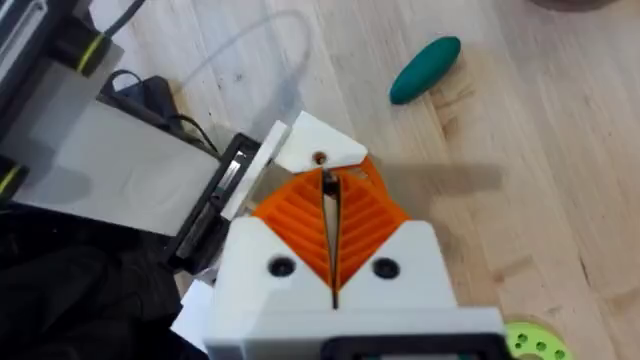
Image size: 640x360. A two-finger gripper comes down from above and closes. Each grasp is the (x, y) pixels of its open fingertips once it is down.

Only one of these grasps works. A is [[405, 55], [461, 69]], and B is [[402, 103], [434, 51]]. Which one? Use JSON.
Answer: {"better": "A", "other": "too_narrow"}

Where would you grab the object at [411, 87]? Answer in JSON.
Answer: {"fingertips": [[406, 55], [440, 92]]}

